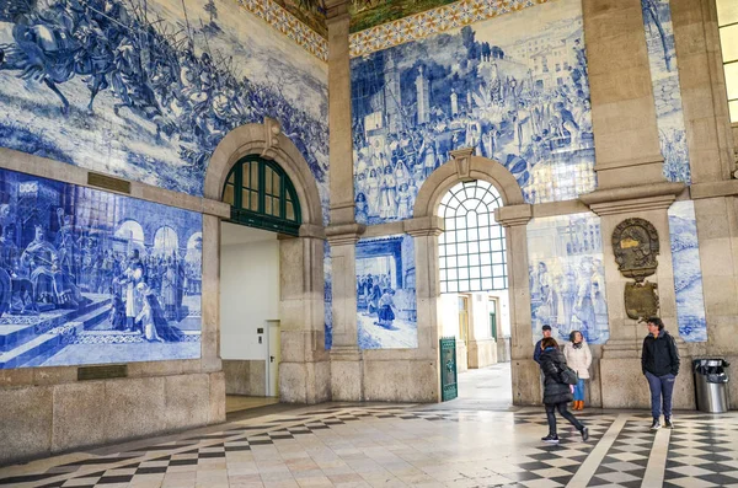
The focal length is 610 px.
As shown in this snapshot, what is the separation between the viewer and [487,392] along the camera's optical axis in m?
14.8

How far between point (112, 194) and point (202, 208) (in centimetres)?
183

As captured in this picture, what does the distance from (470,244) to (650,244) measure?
3971 millimetres

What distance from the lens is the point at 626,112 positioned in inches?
468

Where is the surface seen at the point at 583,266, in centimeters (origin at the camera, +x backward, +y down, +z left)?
(-1195, 44, -422)

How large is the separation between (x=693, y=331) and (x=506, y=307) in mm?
18437

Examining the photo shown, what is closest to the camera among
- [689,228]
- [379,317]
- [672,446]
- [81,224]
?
[672,446]

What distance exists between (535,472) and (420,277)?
24.2 feet

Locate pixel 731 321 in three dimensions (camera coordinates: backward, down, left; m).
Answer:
(-10.71, 1.36, -6.38)

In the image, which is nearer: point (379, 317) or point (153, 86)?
point (153, 86)

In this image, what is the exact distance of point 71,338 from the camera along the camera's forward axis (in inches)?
340

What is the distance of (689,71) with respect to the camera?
37.9 ft

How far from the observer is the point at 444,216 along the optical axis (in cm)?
1428

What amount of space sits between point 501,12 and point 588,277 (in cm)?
609

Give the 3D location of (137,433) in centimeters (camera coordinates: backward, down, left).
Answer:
(-936, 291, 357)

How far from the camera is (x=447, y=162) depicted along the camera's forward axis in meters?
13.6

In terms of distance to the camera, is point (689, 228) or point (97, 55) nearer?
point (97, 55)

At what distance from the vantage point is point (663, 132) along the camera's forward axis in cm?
1164

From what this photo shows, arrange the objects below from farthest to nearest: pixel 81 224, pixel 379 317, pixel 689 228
1. pixel 379 317
2. pixel 689 228
3. pixel 81 224

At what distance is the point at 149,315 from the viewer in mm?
9859

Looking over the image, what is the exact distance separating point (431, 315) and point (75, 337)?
7.22 m

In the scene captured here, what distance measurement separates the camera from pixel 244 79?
1260cm

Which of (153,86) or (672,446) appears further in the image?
(153,86)
